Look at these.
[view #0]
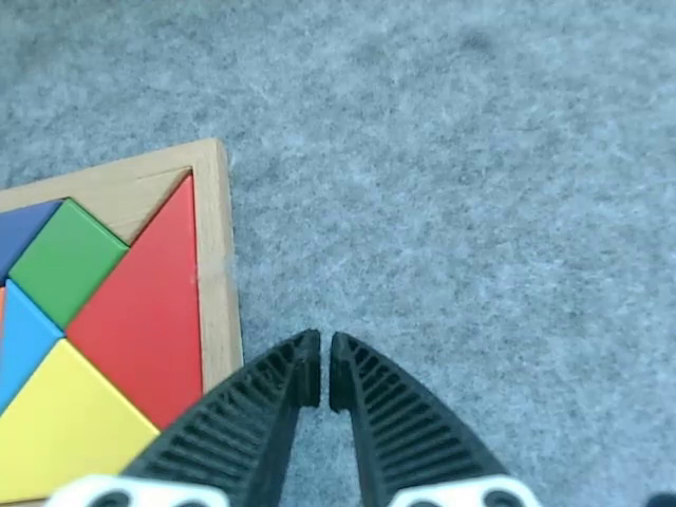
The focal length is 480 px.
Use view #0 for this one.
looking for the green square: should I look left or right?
left

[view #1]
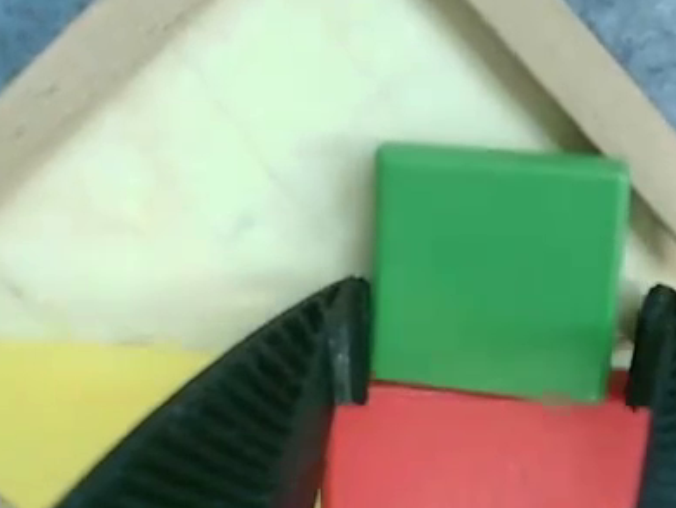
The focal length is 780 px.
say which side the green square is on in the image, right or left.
right

